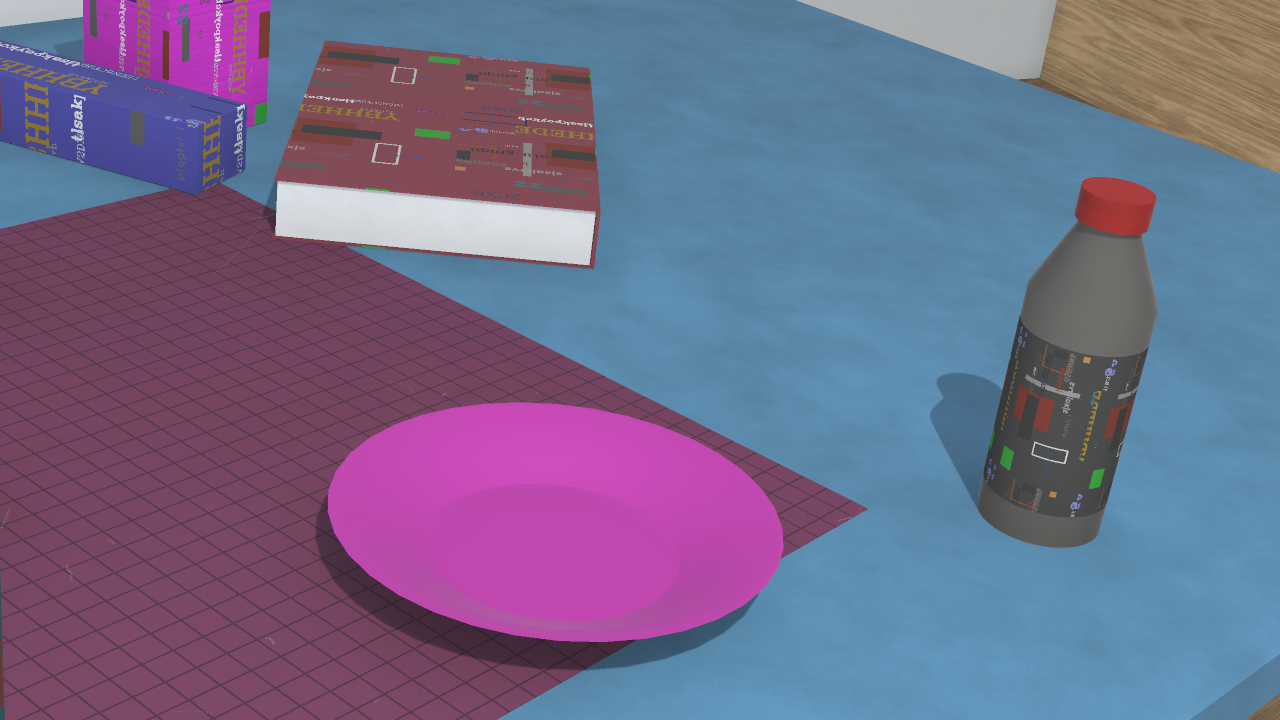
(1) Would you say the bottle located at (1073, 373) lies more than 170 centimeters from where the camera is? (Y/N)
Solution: N.
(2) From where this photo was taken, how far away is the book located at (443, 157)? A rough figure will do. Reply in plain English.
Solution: The distance between the camera and the book located at (443, 157) comes out to 102 centimeters.
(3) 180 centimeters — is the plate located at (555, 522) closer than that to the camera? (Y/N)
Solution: Y.
